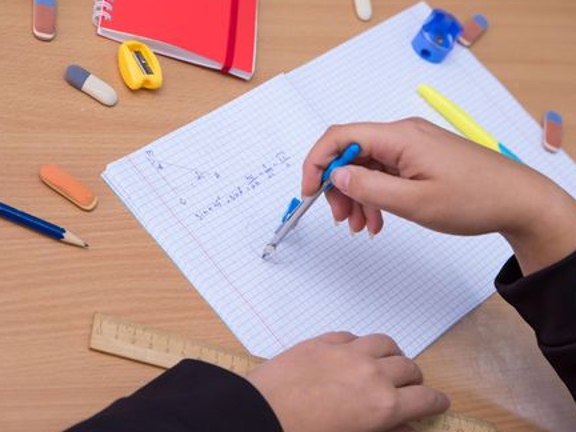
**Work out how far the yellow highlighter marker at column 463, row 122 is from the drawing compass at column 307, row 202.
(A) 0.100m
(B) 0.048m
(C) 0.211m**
C

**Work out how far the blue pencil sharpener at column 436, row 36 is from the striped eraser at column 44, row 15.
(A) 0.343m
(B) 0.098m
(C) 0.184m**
A

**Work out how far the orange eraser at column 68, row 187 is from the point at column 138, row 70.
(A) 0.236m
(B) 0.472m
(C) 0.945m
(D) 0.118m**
D

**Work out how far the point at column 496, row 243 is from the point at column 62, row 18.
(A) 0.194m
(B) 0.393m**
B

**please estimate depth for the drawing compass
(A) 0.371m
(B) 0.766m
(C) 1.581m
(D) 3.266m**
B

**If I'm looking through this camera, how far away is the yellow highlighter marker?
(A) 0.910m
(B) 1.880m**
A

